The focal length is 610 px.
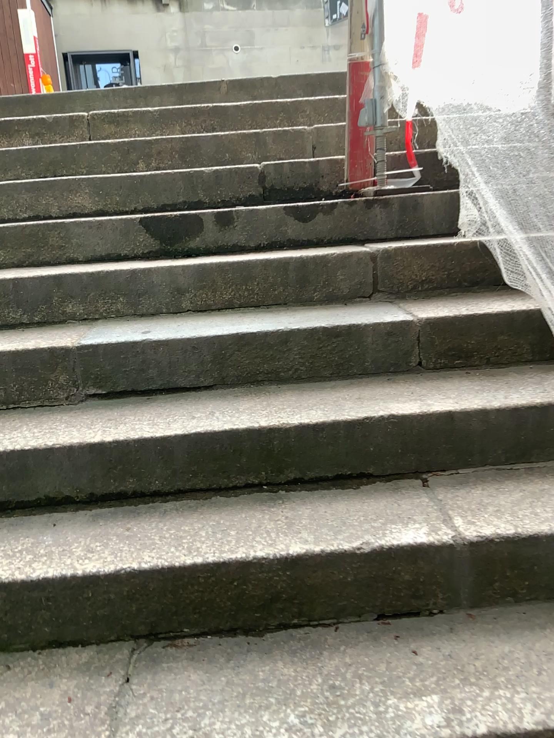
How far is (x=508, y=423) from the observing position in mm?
1584

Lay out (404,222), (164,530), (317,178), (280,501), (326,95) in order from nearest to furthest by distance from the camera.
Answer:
(164,530), (280,501), (404,222), (317,178), (326,95)

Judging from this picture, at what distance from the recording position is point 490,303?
6.50ft

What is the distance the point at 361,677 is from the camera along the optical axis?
114cm

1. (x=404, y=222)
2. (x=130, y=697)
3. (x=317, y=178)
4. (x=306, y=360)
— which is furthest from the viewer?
(x=317, y=178)

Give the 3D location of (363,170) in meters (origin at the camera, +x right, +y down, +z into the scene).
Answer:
(0.37, -0.80, 2.57)

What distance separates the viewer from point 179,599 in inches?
51.3

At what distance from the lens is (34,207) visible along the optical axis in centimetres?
260

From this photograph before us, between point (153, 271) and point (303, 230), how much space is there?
0.65 metres

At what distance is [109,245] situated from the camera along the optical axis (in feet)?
7.82

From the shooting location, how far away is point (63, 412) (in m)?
1.73

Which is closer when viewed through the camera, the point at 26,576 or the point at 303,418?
the point at 26,576

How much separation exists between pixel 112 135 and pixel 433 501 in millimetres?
2496

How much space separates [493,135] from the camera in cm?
173

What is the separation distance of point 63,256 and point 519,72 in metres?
1.67

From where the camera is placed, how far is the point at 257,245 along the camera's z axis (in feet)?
7.89

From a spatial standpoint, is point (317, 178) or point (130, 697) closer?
point (130, 697)

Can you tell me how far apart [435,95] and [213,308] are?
102 cm

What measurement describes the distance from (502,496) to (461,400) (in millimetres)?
272

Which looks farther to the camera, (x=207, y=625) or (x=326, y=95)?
(x=326, y=95)

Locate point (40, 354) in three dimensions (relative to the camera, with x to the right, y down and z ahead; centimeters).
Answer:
(-70, -2, 182)

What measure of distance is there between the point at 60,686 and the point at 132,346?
94 cm

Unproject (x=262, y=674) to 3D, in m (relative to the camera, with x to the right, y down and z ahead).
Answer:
(-0.03, 0.60, 1.17)
